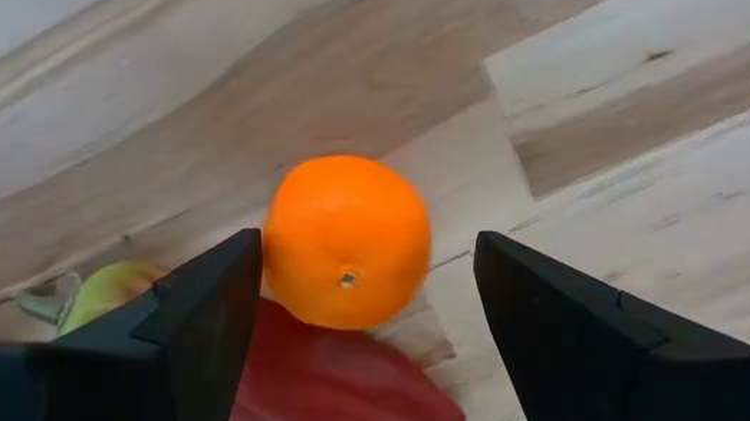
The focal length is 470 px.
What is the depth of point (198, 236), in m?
0.138
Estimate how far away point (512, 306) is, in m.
0.089
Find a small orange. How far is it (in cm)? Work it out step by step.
Location: (346, 232)
Opposite edges: (346, 155), (346, 328)
Size in the image = 328 − 155 = 173 px
Physical size ≈ 4.2 cm
Depth = focal length × physical size / size in the image = 470 × 4.2 / 173 = 11.4 cm
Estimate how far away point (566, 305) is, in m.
0.072
